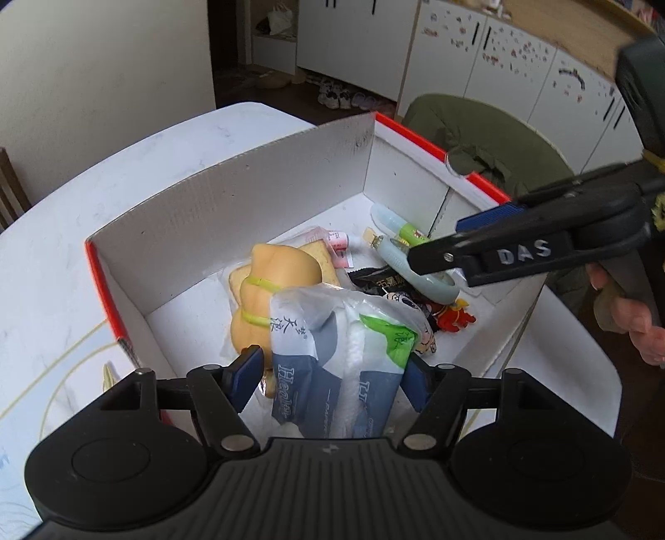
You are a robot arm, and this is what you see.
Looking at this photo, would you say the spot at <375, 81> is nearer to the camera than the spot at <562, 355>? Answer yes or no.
no
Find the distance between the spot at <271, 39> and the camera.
2.09 m
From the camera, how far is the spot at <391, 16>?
1.37 m
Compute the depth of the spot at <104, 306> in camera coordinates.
0.13 m
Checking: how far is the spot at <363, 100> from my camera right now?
2.03 m
